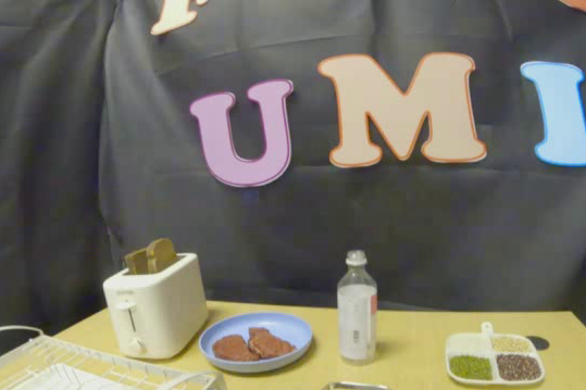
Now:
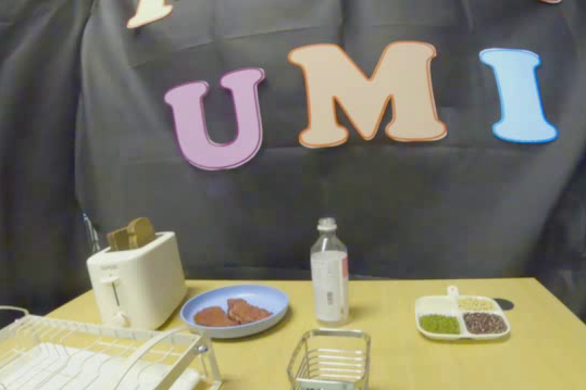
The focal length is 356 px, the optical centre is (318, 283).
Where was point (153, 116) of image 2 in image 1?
[179, 128]
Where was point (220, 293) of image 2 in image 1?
[242, 321]
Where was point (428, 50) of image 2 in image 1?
[466, 62]
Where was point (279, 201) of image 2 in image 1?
[309, 222]
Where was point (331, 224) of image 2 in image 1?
[360, 257]
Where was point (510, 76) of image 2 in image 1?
[552, 92]
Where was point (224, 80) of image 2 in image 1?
[251, 92]
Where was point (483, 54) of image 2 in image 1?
[524, 68]
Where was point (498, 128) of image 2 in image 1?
[540, 149]
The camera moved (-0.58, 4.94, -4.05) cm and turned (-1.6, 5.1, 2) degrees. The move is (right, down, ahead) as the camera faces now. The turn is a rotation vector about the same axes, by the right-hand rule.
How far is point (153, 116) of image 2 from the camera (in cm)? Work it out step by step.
In image 1: (179, 128)
Lens distortion: too large to triangulate
Depth by eye ~ 82.6 cm
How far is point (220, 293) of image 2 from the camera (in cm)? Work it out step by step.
In image 1: (242, 321)
Lens distortion: too large to triangulate
Depth by eye ~ 73.8 cm
